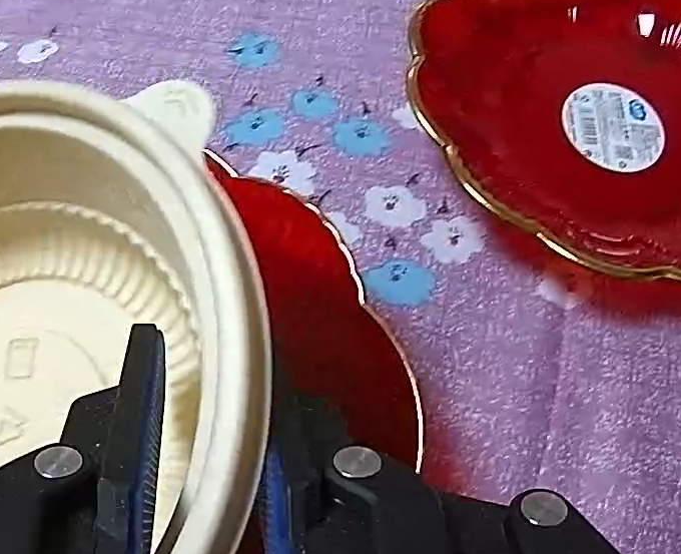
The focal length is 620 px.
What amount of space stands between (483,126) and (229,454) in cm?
16.6

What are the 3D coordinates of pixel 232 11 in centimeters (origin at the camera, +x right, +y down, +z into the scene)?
(-4.8, -12.5, 26.8)

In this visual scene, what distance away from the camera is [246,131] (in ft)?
0.752

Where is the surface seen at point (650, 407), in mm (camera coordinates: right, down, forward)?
(94, 41, 165)

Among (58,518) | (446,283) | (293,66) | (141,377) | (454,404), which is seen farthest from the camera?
(293,66)

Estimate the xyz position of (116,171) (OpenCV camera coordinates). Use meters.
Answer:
(-0.046, -0.021, 0.120)

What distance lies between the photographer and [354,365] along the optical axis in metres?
0.131

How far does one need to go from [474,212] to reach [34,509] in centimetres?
16.8

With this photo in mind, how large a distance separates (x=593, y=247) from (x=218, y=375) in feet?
0.438

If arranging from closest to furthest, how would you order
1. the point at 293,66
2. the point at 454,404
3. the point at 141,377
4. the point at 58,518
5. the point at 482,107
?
the point at 58,518 → the point at 141,377 → the point at 454,404 → the point at 482,107 → the point at 293,66

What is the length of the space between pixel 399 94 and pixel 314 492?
0.186m

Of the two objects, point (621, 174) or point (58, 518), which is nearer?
point (58, 518)

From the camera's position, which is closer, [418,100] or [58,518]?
[58,518]

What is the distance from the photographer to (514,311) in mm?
185

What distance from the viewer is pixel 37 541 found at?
6.2cm

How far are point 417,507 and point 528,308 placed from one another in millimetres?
120

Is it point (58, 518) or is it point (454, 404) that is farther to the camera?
point (454, 404)

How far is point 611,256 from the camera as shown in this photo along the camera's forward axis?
167 millimetres

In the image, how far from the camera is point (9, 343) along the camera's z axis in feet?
0.470

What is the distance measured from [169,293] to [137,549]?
0.245 ft

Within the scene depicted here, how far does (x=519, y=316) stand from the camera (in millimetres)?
184

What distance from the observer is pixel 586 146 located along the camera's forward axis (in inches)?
8.38

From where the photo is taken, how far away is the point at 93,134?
0.393ft
